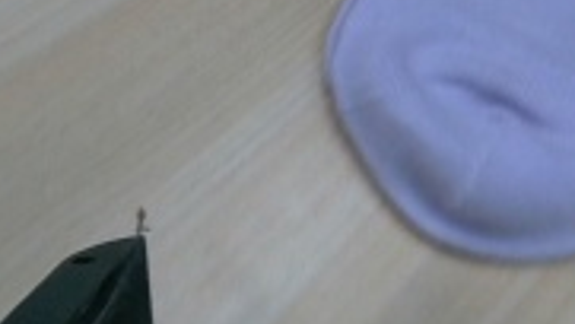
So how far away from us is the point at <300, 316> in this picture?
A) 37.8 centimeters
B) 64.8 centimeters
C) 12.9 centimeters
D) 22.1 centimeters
C
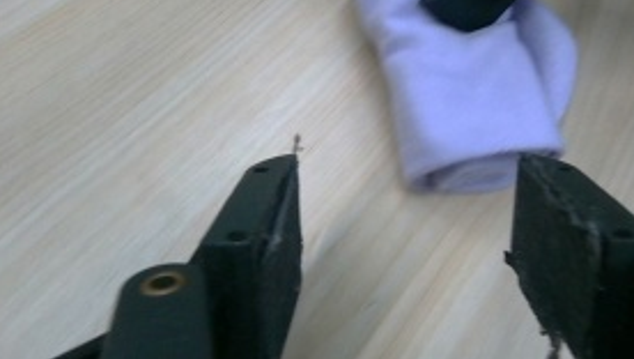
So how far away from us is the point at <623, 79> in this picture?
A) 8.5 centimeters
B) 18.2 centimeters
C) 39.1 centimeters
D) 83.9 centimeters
B
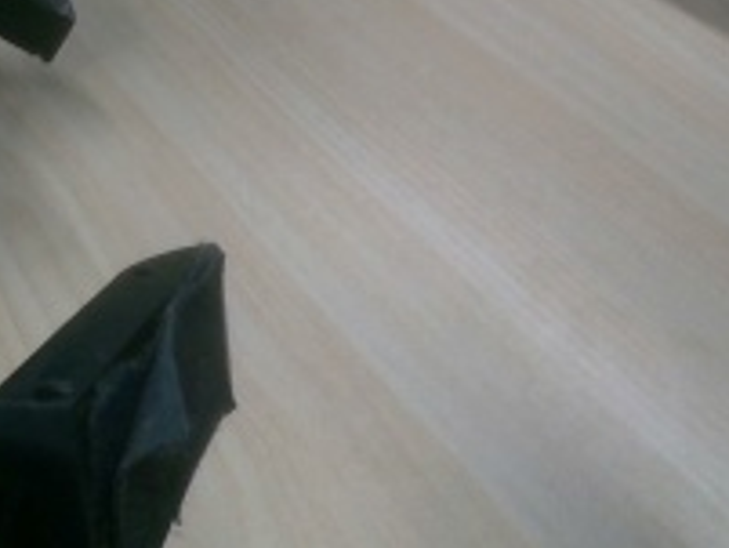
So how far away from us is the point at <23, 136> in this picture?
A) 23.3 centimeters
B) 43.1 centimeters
A
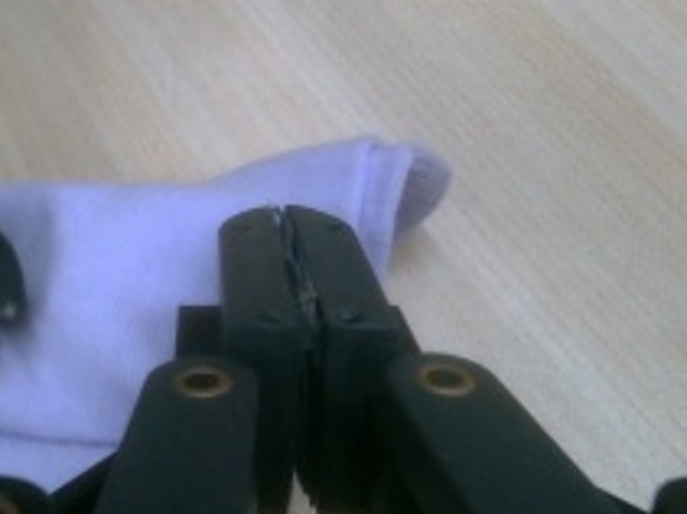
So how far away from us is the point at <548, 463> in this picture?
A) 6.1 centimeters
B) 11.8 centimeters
A
